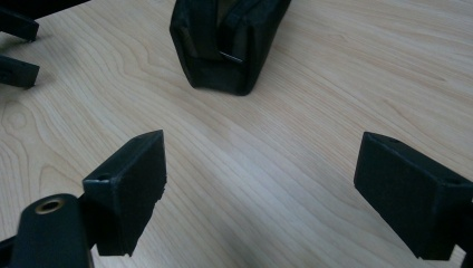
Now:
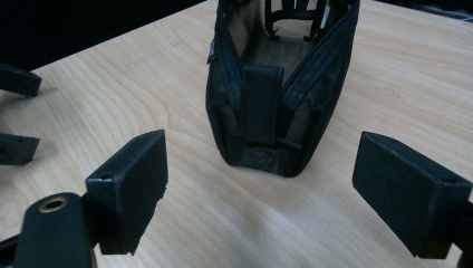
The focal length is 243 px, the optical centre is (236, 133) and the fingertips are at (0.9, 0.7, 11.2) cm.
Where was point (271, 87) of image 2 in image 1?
[210, 3]
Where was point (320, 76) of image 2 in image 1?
[257, 3]
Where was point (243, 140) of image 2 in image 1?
[200, 59]
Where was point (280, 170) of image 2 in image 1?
[232, 88]
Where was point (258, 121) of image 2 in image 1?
[205, 35]
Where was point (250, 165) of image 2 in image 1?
[209, 86]
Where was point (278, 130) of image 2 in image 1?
[223, 46]
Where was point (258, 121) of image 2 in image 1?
[205, 36]
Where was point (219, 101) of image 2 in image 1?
[178, 22]
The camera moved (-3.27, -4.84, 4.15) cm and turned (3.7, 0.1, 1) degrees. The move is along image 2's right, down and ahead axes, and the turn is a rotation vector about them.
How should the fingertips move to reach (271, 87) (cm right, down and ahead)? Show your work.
Same point in image 1: (210, 3)
Lens distortion: small
Without the rotation = (210, 3) rotated by (-3.7, -0.1, -1) degrees = (208, 23)
Parallax in y = 23 - 87 = -64 px
Pixels from centre = 23 - 133 = -110 px
Depth = (focal length · move down - pixels from centre · move ahead) / parallax = (243 · (-4.84) - (-110) · 4.15) / (-64) = (-1176.12 - (-456.5)) / (-64) = -719.62 / (-64) = 11.2 cm
Right of the camera = (x - centre x) · depth / focal length = (271 - 236) · 11.2 / 243 = 1.6 cm
Down from the camera = (y - centre y) · depth / focal length = (87 - 133) · 11.2 / 243 = -2.1 cm
From the fingertips = (right, down, depth) - fingertips = (1.6, -2.1, 11.2) - (0.9, 0.7, 11.2) = (0.7, -2.8, 0.0) cm
Would closing now pinch that exact spot? no
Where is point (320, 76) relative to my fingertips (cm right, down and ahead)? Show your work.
Same point in image 1: (257, 3)
Lens distortion: small
Without the rotation = (257, 3) rotated by (-3.7, -0.1, -1) degrees = (254, 22)
Parallax in x = 254 - 320 = -66 px
Pixels from centre = 254 - 236 = 18 px
Depth = (focal length · move right - pixels from centre · move ahead) / parallax = (243 · (-3.27) - 18 · 4.15) / (-66) = (-794.61 - 74.7) / (-66) = -869.31 / (-66) = 13.2 cm
Right of the camera = (x - centre x) · depth / focal length = (320 - 236) · 13.2 / 243 = 4.6 cm
Down from the camera = (y - centre y) · depth / focal length = (76 - 133) · 13.2 / 243 = -3.1 cm
From the fingertips = (right, down, depth) - fingertips = (4.6, -3.1, 13.2) - (0.9, 0.7, 11.2) = (3.7, -3.8, 2.0) cm
Would closing now pinch that exact spot? no
